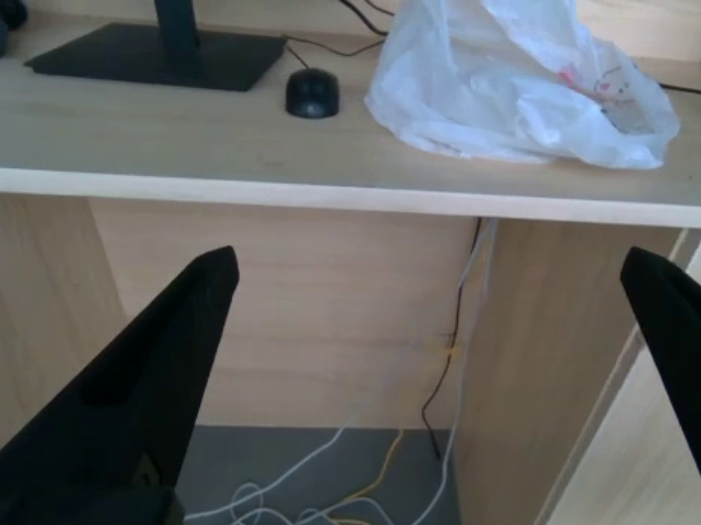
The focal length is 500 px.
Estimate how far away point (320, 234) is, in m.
0.914
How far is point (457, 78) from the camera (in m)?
0.394
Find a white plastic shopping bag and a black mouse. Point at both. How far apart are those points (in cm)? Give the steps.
White plastic shopping bag: pixel (499, 85), depth ≈ 35.9 cm
Black mouse: pixel (311, 85), depth ≈ 45.6 cm
Gap across the image ≈ 15.7 cm
Depth gap = 45.6 - 35.9 = 9.7 cm
Total distance = √(gap across the image² + depth gap²) = √(15.7² + 9.7²) = 18.5 cm
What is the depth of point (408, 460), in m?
1.184
